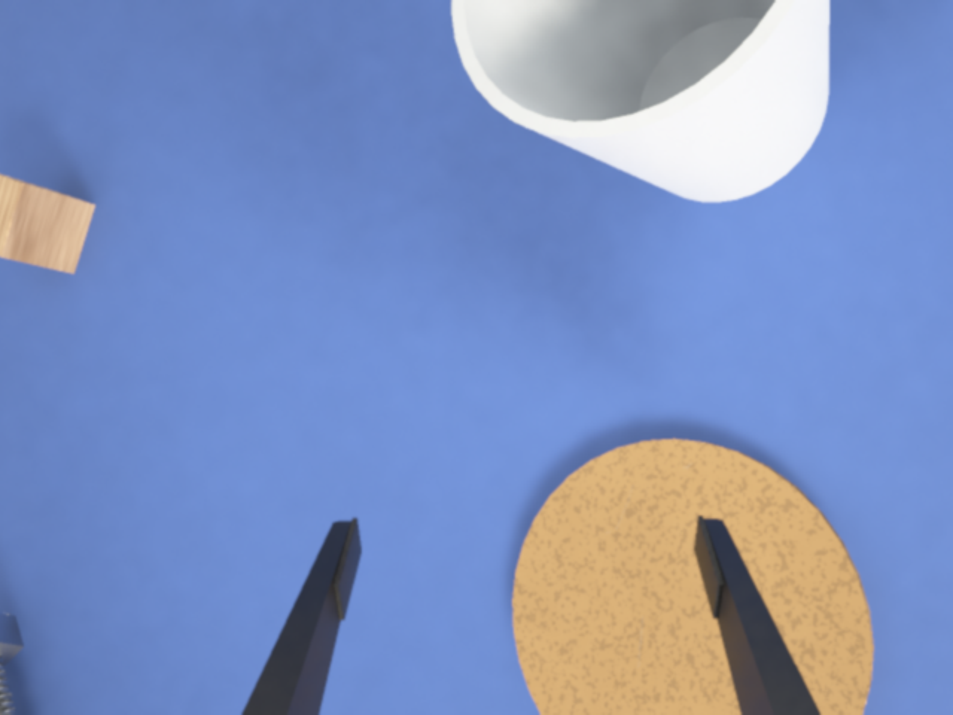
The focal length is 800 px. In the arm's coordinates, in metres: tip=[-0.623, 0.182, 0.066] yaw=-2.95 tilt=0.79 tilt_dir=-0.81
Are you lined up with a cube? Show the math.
Cube: at (29, 222)
Where the gripper would land, going straight down: (610, 522)
Error right in the image ≈ -0.247 m
Error up in the image ≈ 0.117 m
Image right, in the arm's axes = (cos(yaw), sin(yaw)) = (cos(-2.95), sin(-2.95)) = (-0.982, -0.190)
Image up, in the arm's axes = (-sin(yaw), cos(yaw)) = (0.190, -0.982)
Move = error right × image right + error up × image up = -0.247 × (-0.982, -0.190) + 0.117 × (0.190, -0.982) = (0.265, -0.068) m
Target = tip + move = (-0.623, 0.182) + (0.265, -0.068) = (-0.358, 0.114) m
Distance to move = √(0.265² + (-0.068)²) = 0.274 m
Lined up (within 0.02 m)? 0.274 ≥ 0.02, so no
